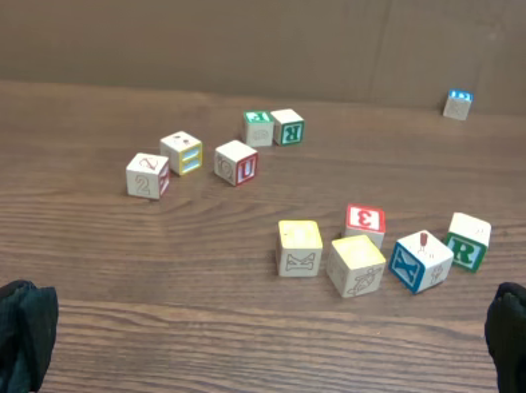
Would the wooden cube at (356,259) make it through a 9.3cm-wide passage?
yes
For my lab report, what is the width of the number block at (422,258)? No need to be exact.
I'd say 4cm.
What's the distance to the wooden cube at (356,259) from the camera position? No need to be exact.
The camera is 31cm from the wooden cube at (356,259).
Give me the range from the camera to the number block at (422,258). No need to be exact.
Somewhere near 31cm.
